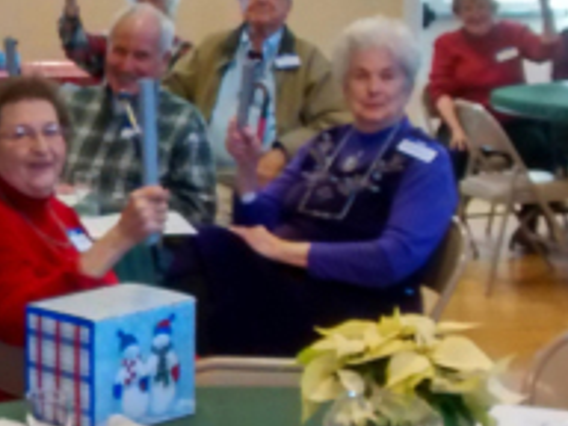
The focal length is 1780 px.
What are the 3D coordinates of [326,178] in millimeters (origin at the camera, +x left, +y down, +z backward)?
(-104, -83, -4436)

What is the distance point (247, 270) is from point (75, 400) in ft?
5.53

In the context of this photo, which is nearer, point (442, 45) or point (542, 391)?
point (542, 391)

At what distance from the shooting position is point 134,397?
8.69ft

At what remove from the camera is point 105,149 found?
5.11 meters

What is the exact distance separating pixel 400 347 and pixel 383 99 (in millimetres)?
2385

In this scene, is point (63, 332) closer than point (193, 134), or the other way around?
point (63, 332)

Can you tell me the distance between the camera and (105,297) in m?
2.75

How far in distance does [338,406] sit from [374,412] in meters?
0.05

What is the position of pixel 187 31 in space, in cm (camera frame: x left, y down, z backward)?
(55, -104, -1022)

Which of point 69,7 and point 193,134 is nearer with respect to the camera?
point 193,134

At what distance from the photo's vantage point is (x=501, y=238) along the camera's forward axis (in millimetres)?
8048

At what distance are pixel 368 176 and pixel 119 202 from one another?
29.3 inches

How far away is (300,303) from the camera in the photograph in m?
4.25

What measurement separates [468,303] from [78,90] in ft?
9.09

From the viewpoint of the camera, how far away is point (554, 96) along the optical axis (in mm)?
7856

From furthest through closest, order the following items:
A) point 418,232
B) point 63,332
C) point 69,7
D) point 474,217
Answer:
point 474,217 → point 69,7 → point 418,232 → point 63,332

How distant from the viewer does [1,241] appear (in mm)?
3539

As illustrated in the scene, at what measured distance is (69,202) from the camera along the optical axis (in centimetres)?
449

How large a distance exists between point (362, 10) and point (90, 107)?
5386 mm

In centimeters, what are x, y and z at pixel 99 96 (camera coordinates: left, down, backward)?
(54, -34, -520)

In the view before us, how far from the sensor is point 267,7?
264 inches

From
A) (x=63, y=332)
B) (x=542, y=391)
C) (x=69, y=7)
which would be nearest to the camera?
(x=63, y=332)
